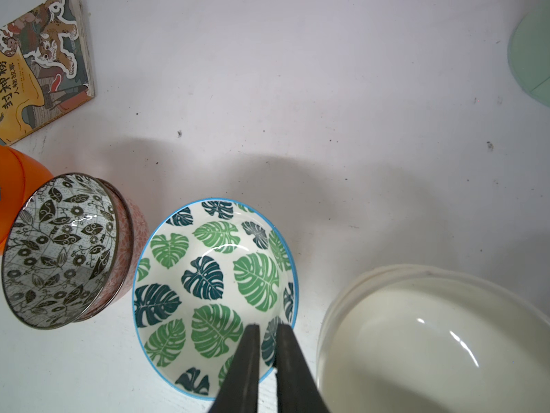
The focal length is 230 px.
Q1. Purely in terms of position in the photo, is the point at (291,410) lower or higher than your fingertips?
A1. lower

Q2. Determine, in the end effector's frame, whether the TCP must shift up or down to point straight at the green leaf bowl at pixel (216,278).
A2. down

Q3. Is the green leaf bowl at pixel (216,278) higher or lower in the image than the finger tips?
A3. higher

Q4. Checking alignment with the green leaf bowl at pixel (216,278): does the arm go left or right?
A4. left

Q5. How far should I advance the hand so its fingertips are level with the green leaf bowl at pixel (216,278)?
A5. approx. 0.093m

